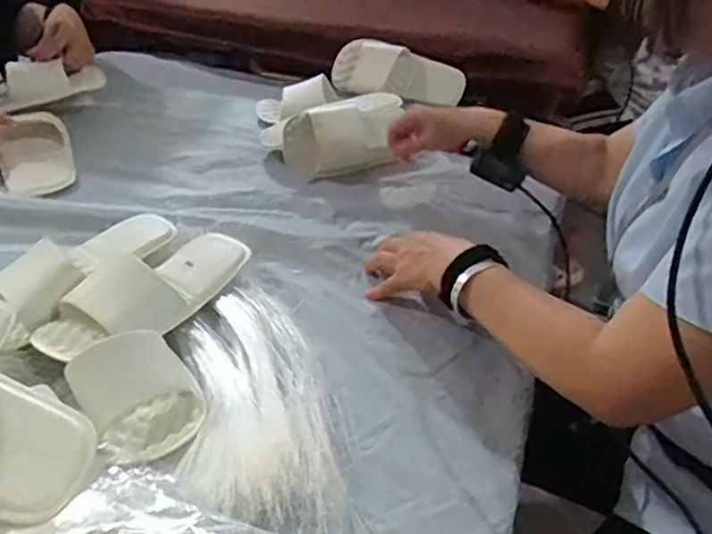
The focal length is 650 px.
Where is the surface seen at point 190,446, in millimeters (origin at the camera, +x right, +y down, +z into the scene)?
(-139, 150, 548)

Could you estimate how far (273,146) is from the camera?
0.938m

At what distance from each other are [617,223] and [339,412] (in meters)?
0.334

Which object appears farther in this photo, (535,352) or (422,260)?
(422,260)

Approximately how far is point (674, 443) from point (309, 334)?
357 millimetres

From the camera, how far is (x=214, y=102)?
1.070m

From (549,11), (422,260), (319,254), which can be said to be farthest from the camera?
(549,11)

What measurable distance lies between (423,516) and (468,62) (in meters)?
0.824

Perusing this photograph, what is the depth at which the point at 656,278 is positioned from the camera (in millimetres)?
480

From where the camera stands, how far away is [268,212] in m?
0.825

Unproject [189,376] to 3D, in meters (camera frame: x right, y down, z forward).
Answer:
(-0.153, 0.101, 0.601)

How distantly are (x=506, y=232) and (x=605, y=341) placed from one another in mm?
312

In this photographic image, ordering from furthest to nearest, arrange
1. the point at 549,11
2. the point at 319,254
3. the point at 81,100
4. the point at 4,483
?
the point at 549,11 → the point at 81,100 → the point at 319,254 → the point at 4,483

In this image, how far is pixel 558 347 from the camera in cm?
53.9

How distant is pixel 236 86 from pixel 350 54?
8.00 inches

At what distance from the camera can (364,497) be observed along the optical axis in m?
0.528

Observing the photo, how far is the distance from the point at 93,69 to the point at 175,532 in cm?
80.6

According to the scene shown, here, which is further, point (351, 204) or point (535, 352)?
point (351, 204)

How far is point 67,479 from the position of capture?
474mm

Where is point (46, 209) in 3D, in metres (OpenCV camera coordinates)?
(-0.391, -0.073, 0.825)

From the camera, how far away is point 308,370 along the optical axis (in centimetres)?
61.8

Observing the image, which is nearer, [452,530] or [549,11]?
[452,530]

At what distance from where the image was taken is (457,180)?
2.773 feet
